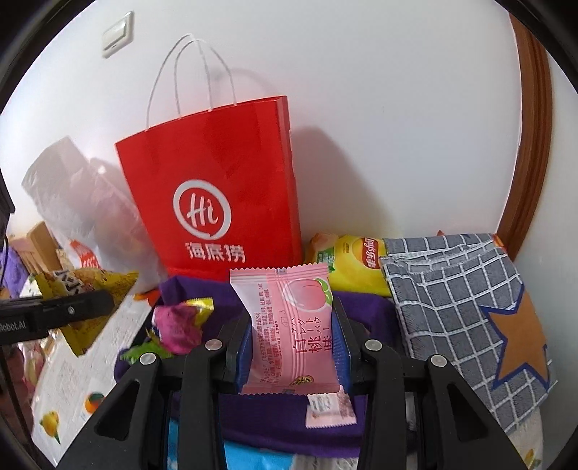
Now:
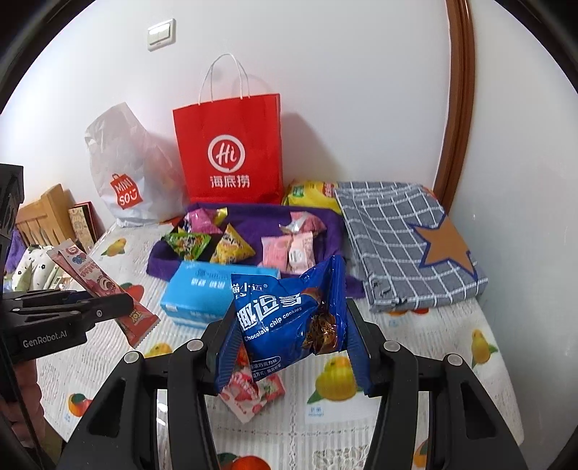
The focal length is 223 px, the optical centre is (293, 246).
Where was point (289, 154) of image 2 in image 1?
[308, 195]
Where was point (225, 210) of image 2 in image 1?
[209, 304]
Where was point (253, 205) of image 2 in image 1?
hidden
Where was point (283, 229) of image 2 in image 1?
hidden
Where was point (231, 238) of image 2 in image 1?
hidden
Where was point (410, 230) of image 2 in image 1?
[484, 320]
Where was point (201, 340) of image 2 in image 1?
on the gripper
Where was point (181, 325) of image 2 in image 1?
out of view
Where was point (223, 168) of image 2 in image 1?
[201, 233]
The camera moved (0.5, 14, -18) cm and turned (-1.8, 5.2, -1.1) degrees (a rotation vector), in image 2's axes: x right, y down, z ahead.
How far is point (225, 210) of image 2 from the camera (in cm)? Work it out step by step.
Same point in image 1: (209, 304)
Lens distortion: too large to triangulate
Depth by eye: about 45.0 cm
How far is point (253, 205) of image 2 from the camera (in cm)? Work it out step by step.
Same point in image 1: hidden, so can't triangulate
Depth by eye: about 48.6 cm
